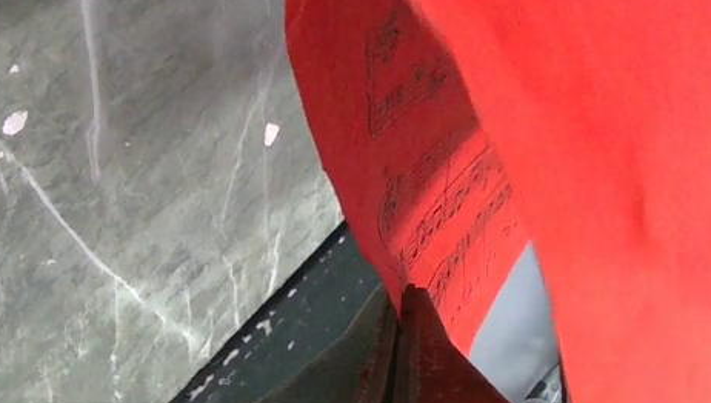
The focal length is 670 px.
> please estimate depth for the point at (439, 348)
~101 mm
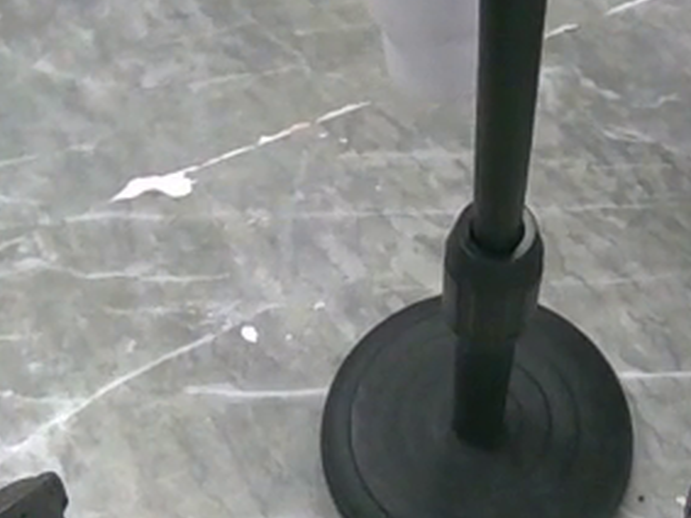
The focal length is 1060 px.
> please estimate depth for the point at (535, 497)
~349 mm
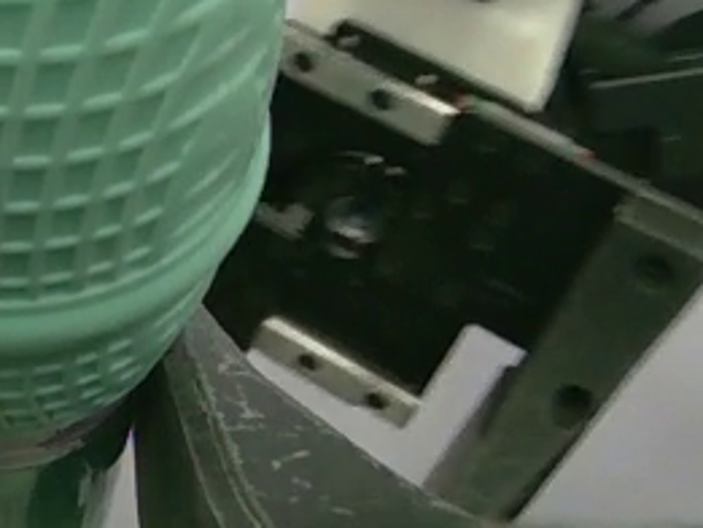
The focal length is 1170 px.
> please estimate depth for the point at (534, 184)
~274 mm
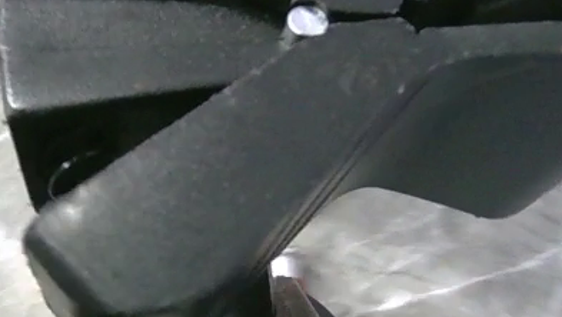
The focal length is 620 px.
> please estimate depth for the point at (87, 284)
~63 mm
